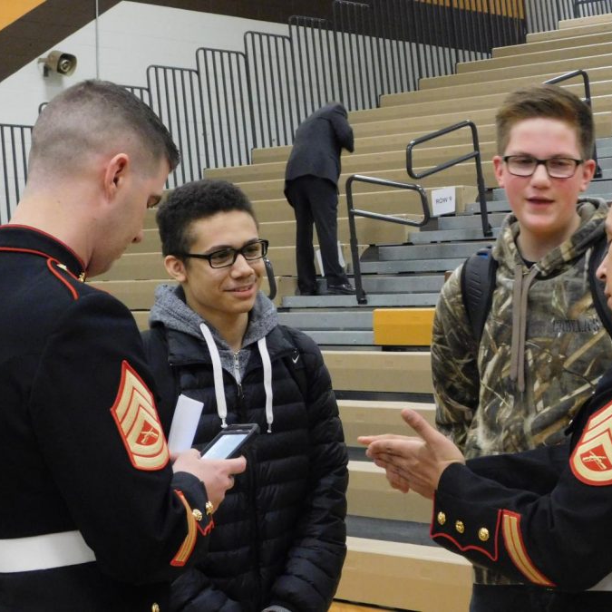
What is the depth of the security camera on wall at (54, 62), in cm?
907.8
